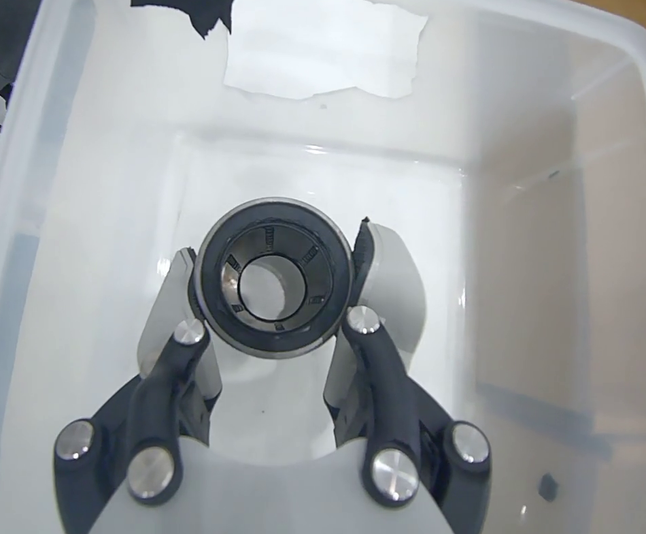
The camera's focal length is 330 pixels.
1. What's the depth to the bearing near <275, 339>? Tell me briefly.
Estimated at 10.4 centimeters.
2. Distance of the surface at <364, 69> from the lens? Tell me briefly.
Depth: 12.7 centimeters.
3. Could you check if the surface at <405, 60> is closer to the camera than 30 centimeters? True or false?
true
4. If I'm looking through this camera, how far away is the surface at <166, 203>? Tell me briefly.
16.5 centimeters or so.
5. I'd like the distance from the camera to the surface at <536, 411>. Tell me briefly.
14.1 centimeters or so.
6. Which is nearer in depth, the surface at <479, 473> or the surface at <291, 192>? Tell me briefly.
That would be the surface at <479, 473>.
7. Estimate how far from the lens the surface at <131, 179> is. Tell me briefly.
Looks like 15.9 centimeters.
